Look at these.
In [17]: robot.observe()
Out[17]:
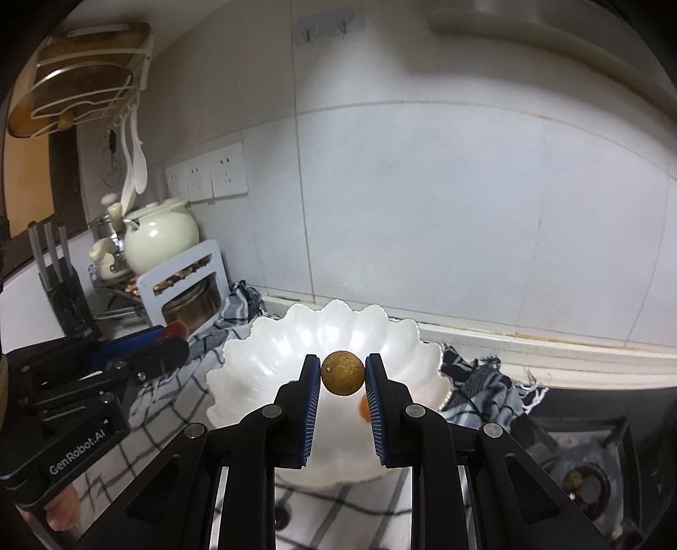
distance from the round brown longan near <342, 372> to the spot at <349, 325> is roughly 280 mm
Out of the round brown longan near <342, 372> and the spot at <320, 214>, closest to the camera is the round brown longan near <342, 372>.
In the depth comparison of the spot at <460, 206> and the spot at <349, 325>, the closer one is the spot at <460, 206>.
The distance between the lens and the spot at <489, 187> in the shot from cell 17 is 261 mm.
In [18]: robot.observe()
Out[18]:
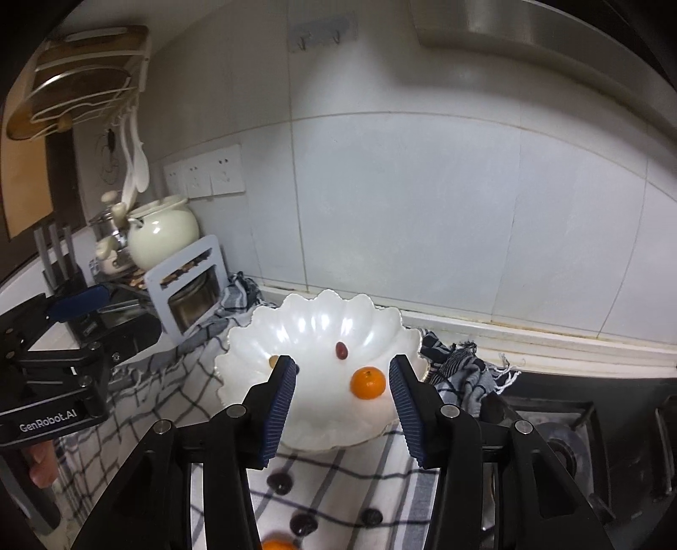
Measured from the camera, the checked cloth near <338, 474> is 242 mm away.
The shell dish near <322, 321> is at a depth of 435 mm.
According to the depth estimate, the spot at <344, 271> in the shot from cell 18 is 442 mm from the camera.
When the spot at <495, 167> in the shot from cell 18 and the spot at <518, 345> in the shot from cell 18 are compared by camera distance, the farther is the spot at <518, 345> in the shot from cell 18.
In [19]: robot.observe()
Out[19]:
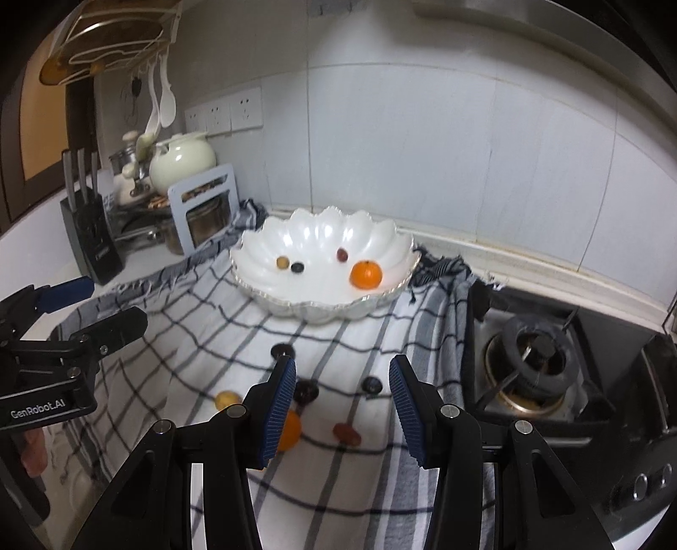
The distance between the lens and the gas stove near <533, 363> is 228 mm.
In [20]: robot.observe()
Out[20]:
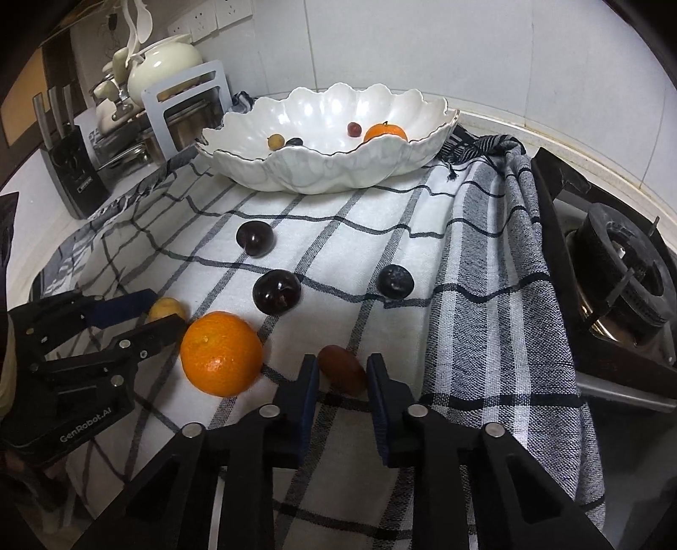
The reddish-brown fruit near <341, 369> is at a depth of 120 mm.
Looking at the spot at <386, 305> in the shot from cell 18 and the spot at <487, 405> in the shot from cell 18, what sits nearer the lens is the spot at <487, 405> in the shot from cell 18.
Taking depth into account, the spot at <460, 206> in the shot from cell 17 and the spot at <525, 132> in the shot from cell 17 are 135 mm apart.
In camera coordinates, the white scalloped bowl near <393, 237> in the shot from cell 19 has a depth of 434 mm.
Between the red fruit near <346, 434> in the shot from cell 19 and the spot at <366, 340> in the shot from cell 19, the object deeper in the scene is the spot at <366, 340> in the shot from cell 19.
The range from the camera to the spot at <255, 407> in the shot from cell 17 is 290 mm.
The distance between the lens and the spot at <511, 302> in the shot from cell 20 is 119 mm.
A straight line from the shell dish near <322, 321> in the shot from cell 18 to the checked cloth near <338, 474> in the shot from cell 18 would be 250 mm long.
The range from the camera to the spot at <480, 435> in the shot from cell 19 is 61 mm.
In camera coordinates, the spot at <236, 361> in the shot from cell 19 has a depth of 289 mm.
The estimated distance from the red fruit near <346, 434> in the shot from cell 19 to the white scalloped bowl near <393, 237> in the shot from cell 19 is 324 mm.
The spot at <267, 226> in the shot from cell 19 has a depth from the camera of 443 mm.
